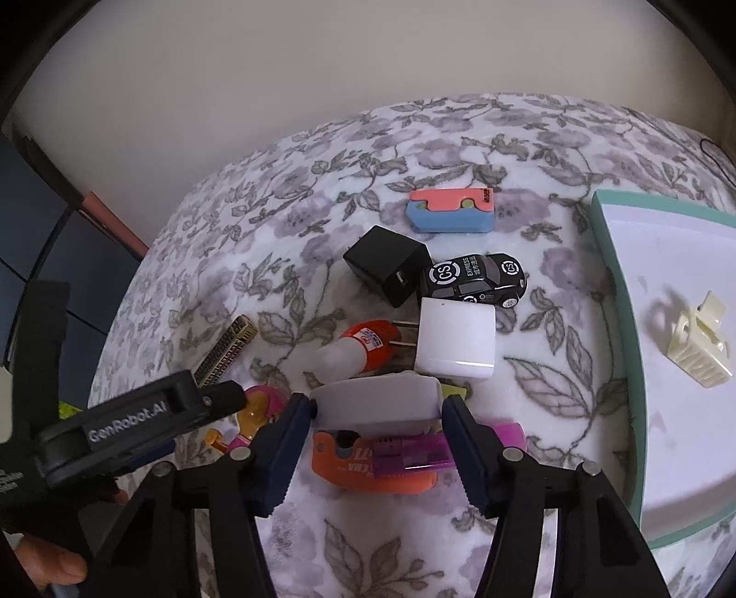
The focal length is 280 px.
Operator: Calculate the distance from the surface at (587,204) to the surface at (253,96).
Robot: About 24.5 in, straight-line.
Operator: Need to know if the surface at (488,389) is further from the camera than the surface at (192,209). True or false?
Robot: False
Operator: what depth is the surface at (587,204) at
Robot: The depth is 6.8 in.
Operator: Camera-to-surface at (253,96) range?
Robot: Around 16.2 in.
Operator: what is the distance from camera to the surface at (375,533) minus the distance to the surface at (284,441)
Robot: The surface at (375,533) is farther by 2.1 in.
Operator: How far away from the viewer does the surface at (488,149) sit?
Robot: The depth is 9.4 in.
